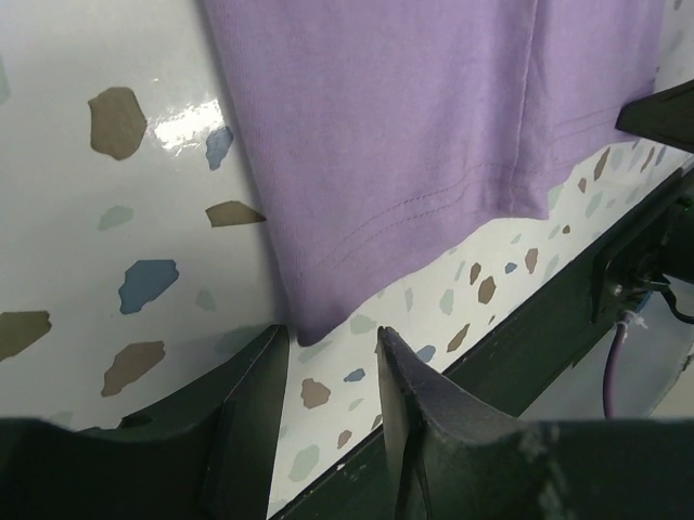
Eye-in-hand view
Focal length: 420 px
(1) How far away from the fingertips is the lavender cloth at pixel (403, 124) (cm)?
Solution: approx. 7.8 cm
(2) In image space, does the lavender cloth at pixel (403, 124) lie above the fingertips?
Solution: yes
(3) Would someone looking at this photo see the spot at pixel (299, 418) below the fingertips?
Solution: yes
